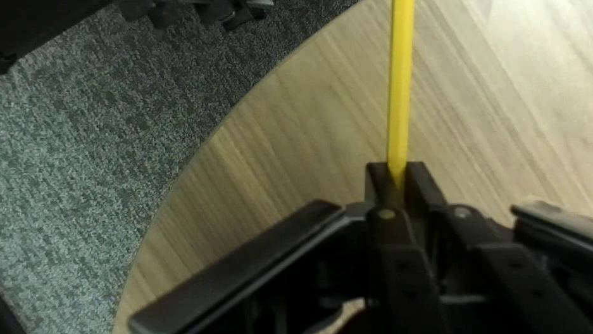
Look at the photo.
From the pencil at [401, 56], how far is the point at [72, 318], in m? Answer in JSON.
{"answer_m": 1.477}
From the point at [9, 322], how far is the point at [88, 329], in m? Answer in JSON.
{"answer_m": 0.239}
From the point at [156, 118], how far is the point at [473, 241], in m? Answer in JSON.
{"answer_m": 1.094}
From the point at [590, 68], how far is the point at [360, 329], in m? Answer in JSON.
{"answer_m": 0.228}
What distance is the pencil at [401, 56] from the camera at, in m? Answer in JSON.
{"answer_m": 0.149}
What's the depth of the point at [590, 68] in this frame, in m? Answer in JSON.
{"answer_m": 0.242}
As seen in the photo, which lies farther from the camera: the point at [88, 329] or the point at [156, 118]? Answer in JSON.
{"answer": "point at [88, 329]"}
